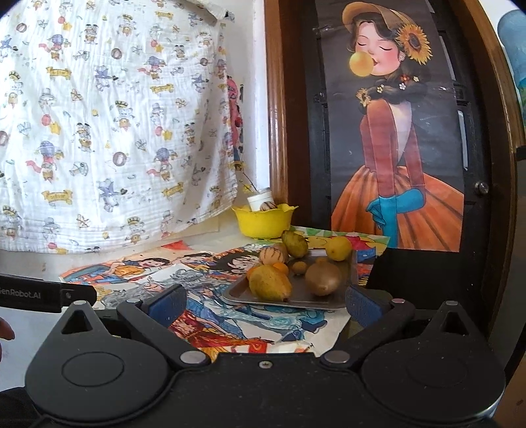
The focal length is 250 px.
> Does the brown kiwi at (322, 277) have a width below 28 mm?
nope
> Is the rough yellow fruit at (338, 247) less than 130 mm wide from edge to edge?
yep
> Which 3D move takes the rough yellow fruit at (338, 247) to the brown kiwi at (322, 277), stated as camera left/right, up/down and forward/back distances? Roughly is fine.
left by 70 mm, then down by 30 mm, then back by 150 mm
